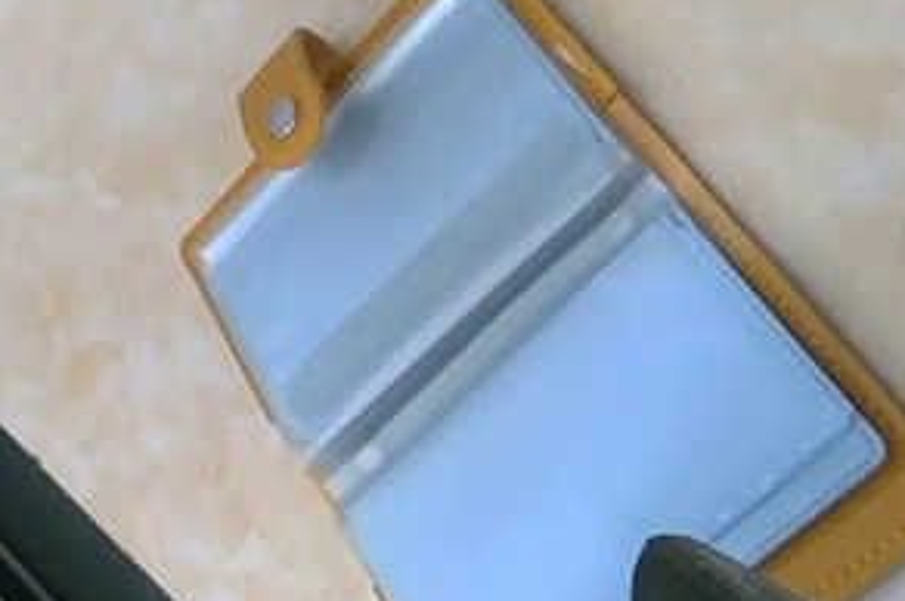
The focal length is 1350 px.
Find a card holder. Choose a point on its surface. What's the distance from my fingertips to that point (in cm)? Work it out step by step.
Where the fingertips would meet: pixel (234, 560), depth ≈ 14.9 cm
Card holder: pixel (466, 255), depth ≈ 27.4 cm
Forward = object depth - fingertip depth = 27.4 - 14.9 = 12.5 cm
Right of the fingertips ≈ 4.4 cm
Down from the fingertips ≈ -4.5 cm
Total distance = √(forward² + right² + down²) = √(12.5² + 4.4² + (-4.5)²) = 14.0 cm
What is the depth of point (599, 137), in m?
0.259
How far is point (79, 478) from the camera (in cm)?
35.1
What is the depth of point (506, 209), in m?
0.270
